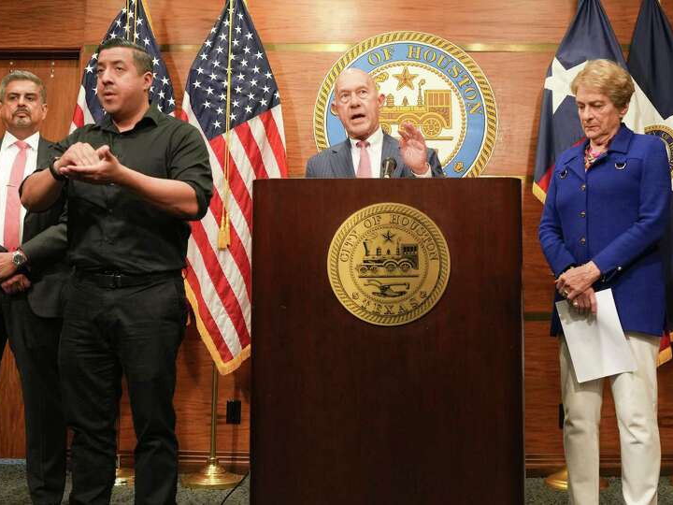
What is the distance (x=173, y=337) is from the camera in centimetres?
215

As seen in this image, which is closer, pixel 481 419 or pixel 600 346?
pixel 481 419

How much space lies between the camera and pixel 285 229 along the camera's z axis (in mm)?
1727

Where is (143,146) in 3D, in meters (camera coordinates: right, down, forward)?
(-0.59, -0.33, 2.23)

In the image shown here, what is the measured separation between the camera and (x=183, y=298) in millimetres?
2205

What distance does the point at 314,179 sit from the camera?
172 cm

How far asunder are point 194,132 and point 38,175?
477 mm

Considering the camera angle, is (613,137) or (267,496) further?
(613,137)

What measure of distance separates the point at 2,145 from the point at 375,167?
153 cm

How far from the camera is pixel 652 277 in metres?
2.26

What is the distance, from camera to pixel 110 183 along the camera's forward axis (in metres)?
2.09

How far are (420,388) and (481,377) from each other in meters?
0.15

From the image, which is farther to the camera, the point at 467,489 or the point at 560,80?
the point at 560,80

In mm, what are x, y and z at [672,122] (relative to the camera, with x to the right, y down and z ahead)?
(1569, -609, 3294)

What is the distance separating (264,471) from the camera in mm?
1703

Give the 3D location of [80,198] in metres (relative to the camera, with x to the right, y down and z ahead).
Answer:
(-0.77, -0.16, 2.20)

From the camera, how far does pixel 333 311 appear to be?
1.70m

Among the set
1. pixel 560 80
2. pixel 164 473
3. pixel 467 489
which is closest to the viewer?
pixel 467 489

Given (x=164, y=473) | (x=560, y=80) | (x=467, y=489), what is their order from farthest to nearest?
(x=560, y=80), (x=164, y=473), (x=467, y=489)

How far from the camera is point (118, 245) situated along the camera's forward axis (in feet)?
6.99

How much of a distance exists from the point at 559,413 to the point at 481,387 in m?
1.94

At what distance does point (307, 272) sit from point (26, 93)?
5.94 ft

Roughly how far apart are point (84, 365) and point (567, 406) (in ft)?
5.01
